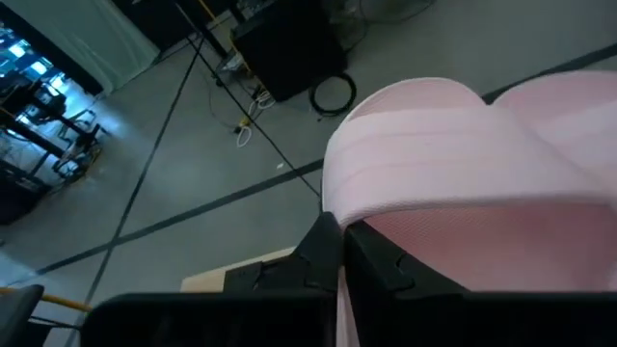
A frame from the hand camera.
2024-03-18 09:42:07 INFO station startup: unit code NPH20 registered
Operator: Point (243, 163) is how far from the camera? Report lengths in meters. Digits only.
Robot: 2.08
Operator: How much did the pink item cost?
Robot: I can't tell its price from the photo.
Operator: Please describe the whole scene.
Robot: A tilted view shows a large pale pink object with a curved, scalloped edge close to the camera, next to dark gripper parts. Behind it is a grey floor with dark lines, along with a black box-shaped item, cables and a pale curtain. Darker equipment and bright lights can be seen at the upper left.
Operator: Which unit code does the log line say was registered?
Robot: NPH20
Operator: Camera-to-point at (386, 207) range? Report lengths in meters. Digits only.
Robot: 0.10
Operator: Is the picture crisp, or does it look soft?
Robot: It looks soft and somewhat blurry.
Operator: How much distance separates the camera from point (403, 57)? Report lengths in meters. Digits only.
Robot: 1.92
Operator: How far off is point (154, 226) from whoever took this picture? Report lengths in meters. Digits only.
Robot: 2.16
